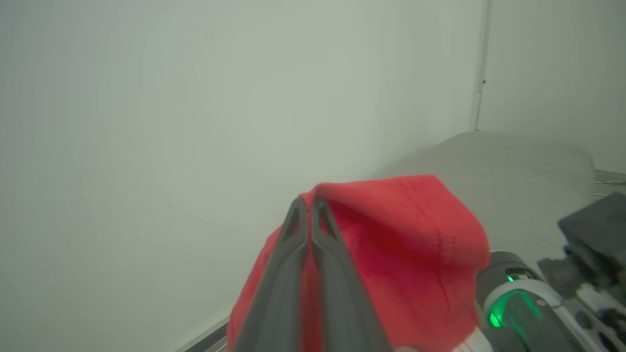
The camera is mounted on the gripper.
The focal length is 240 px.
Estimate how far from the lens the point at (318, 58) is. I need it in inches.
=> 26.4 in
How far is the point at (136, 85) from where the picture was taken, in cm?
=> 43.5 cm
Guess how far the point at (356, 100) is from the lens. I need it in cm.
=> 80.5 cm
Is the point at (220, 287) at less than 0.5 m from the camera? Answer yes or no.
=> no
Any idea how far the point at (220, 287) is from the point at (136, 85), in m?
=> 0.539 m
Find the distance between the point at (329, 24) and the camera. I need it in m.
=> 0.657 m
